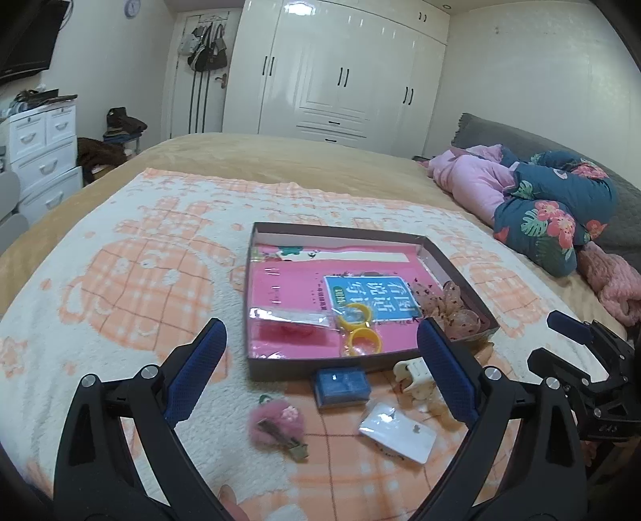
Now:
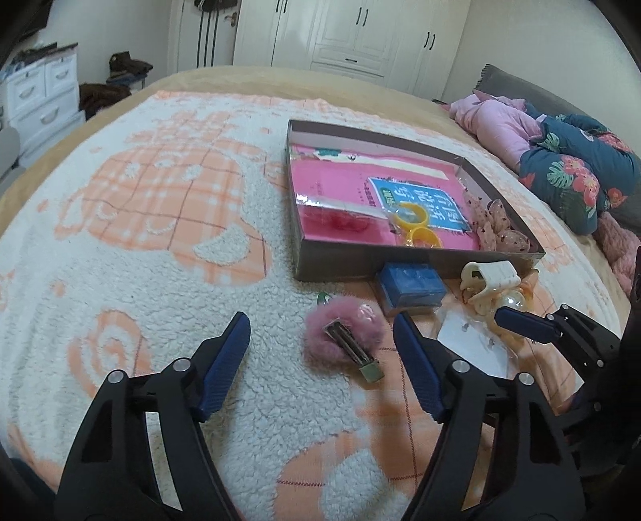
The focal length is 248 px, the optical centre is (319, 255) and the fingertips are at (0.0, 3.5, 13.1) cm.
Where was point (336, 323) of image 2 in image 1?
[264, 421]
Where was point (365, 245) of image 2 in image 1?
[298, 359]
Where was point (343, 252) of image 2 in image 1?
[282, 363]
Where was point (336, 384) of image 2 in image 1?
[274, 457]
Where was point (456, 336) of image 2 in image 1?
[379, 425]
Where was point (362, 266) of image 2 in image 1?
[300, 371]
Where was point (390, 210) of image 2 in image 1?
[338, 311]
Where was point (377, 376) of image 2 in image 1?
[303, 455]
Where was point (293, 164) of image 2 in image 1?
[255, 270]
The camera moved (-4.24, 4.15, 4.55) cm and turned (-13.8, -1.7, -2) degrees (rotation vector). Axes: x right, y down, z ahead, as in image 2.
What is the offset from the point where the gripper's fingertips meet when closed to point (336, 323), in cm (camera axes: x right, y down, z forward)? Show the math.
Match in image 1: (264, 421)
Lens distortion: too large to triangulate
Depth by eye: about 11.0 cm
Right of the camera = (x - centre x) * depth / focal length = (336 - 319) * 11.0 / 248 = 0.8 cm
Down from the camera = (y - centre y) * depth / focal length = (323 - 255) * 11.0 / 248 = 3.0 cm
Offset = (right, down, depth) - fingertips = (0.8, 3.0, 11.0) - (0.0, 3.5, 13.1) = (0.8, -0.5, -2.1) cm
Would the fingertips close on that exact spot? yes
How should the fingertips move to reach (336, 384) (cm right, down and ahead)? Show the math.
Match in image 1: (274, 457)
Lens distortion: too large to triangulate
Depth by eye: about 11.8 cm
Right of the camera: about 0.9 cm
Down from the camera: about 6.8 cm
Offset = (right, down, depth) - fingertips = (0.9, 6.8, 11.8) - (0.0, 3.5, 13.1) = (0.9, 3.3, -1.3) cm
Would the fingertips close on that exact spot? no
